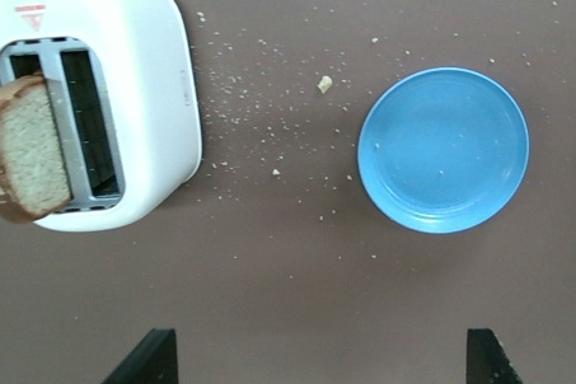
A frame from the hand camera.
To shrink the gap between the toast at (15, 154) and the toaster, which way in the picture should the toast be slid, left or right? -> right
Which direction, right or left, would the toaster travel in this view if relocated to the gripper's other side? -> right
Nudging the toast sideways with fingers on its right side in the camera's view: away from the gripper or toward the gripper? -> away from the gripper
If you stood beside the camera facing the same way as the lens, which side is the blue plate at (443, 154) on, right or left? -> right
